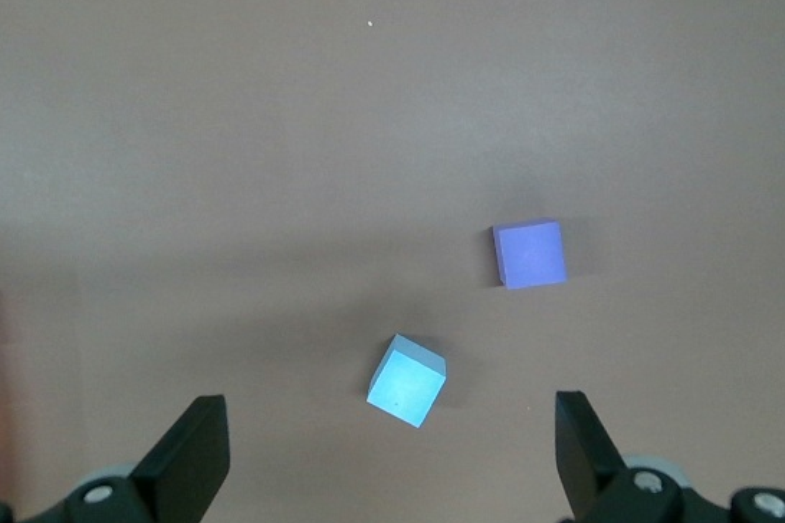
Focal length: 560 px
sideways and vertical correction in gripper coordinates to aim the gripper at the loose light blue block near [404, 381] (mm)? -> Shift 10 mm to the left and 164 mm down.
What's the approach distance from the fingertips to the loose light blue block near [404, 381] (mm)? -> Something like 372 mm.
